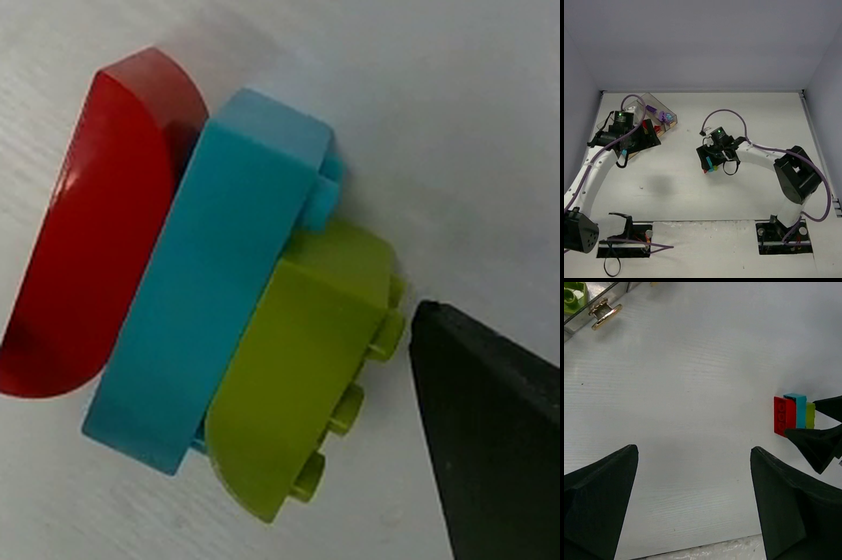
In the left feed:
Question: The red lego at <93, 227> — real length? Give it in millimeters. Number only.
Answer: 66

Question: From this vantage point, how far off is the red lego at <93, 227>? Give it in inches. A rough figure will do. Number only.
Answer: 5

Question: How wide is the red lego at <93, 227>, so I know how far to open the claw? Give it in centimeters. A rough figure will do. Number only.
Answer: 2

